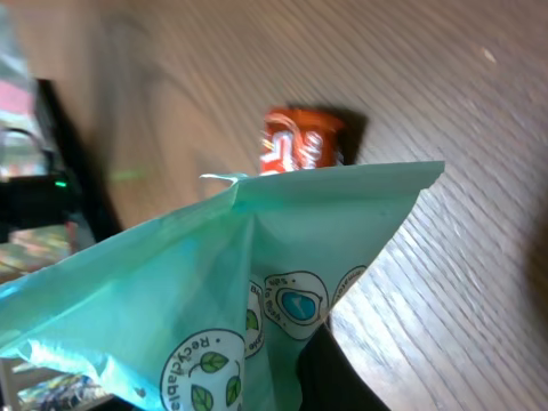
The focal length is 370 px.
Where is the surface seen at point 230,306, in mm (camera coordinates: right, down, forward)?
(-8, 17, 64)

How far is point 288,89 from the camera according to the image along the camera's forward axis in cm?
20.8

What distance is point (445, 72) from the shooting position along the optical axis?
5.98 inches

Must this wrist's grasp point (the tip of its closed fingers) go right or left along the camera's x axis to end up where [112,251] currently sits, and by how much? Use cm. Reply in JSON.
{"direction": "left", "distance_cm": 2.1}

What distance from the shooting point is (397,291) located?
7.00 inches

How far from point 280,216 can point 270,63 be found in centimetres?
16.5

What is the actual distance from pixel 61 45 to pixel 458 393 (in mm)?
540

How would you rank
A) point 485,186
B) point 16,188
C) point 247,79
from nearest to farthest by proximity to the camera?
point 485,186, point 247,79, point 16,188

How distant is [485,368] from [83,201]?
0.412 meters

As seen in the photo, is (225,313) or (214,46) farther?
(214,46)

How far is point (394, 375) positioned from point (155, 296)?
0.159 meters

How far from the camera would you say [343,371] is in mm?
62

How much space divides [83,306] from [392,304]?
0.493ft

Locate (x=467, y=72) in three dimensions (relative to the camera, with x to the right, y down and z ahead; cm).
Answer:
(7.4, -5.1, 14.7)

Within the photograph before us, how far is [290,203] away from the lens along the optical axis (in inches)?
2.86

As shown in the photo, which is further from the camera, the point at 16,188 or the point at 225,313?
the point at 16,188

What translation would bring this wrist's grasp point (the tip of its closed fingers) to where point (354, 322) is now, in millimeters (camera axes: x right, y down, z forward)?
(50, 26, 102)

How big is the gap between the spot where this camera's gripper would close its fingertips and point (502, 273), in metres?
0.109

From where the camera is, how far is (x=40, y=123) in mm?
501

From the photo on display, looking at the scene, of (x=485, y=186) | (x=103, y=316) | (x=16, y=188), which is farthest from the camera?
(x=16, y=188)

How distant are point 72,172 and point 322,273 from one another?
44.8 centimetres

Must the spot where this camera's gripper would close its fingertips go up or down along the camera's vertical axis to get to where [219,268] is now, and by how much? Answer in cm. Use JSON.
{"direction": "up", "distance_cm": 2.3}

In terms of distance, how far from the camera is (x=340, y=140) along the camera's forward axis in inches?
7.42

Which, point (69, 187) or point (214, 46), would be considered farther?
point (69, 187)

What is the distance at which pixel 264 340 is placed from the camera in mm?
70

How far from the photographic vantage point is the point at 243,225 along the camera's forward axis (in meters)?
0.070

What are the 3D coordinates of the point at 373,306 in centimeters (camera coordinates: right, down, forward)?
(4.9, 5.0, 18.8)
